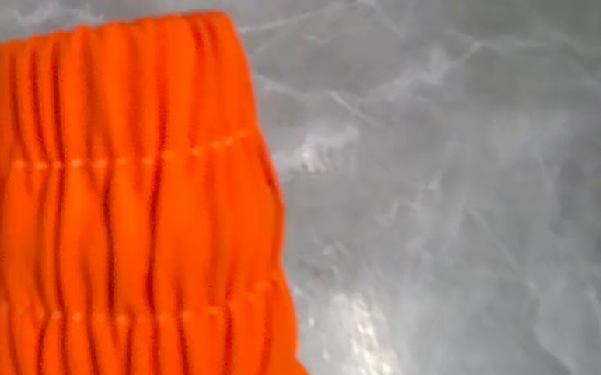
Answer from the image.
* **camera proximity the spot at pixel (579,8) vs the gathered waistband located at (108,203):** gathered waistband located at (108,203)
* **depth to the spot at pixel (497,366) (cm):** 12
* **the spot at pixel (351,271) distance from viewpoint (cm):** 12
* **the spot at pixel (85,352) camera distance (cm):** 8
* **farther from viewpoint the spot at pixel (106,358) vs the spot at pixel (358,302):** spot at pixel (358,302)
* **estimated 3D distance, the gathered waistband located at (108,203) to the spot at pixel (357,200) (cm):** 6
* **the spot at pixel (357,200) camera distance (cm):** 12
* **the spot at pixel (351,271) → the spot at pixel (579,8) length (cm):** 8
